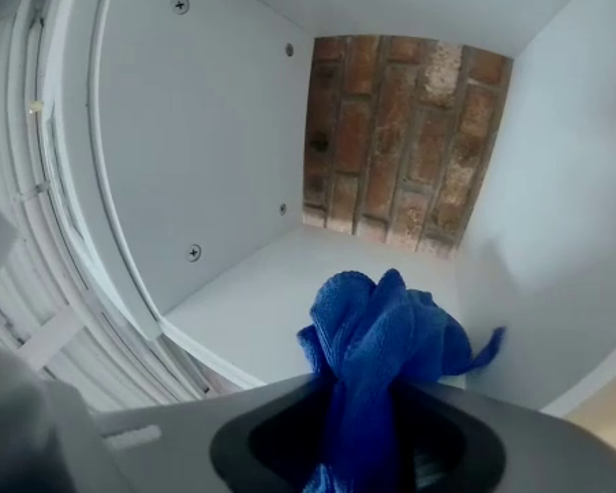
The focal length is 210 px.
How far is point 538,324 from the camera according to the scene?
5.0 cm

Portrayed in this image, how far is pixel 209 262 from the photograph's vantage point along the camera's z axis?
0.193 metres

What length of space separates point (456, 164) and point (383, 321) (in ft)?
0.937

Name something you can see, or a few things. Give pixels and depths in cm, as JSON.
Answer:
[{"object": "white compartment floor", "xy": [257, 291], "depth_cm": 18.3}, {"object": "blue cloth", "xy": [372, 347], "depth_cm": 9.3}, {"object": "brick back wall", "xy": [394, 138], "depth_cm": 28.6}]

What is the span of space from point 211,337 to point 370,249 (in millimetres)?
202

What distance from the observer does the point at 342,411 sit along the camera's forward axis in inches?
3.25

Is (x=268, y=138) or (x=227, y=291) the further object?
(x=268, y=138)

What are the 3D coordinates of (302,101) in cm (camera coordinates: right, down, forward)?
(-1.4, -18.3, 24.5)

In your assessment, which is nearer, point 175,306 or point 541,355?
point 541,355

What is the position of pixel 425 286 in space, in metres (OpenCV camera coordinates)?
(0.119, 0.039, 0.184)

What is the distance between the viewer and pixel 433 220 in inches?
11.75

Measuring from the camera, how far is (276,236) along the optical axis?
27.8cm

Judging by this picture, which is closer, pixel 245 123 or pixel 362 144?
pixel 245 123

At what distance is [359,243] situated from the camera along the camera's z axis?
0.269 m

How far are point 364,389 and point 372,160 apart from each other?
323 mm

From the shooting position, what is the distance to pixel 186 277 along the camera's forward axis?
173 millimetres

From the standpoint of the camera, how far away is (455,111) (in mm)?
224

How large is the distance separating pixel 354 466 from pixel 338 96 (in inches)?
16.62
